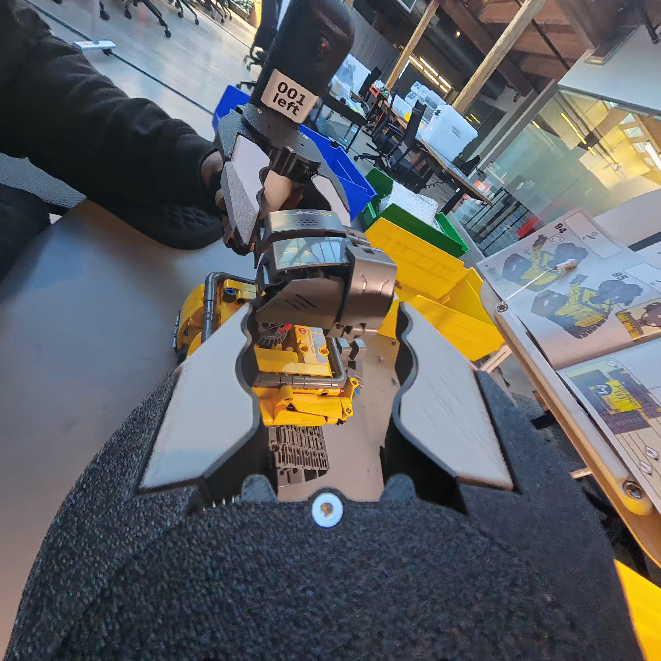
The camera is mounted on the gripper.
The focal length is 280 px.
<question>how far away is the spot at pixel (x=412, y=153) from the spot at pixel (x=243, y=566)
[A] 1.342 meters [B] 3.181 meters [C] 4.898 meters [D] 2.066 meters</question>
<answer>[C]</answer>
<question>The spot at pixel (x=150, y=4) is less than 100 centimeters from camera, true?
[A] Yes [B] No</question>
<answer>[B]</answer>
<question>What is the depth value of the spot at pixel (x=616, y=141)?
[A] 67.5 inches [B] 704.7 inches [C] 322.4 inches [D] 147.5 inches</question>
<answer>[D]</answer>
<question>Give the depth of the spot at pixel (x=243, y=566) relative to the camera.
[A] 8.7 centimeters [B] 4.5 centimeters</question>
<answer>[B]</answer>
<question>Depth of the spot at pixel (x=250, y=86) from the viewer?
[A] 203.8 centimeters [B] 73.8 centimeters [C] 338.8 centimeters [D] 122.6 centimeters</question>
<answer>[C]</answer>
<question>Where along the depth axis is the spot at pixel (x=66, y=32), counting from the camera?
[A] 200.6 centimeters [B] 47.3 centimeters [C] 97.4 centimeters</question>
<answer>[A]</answer>
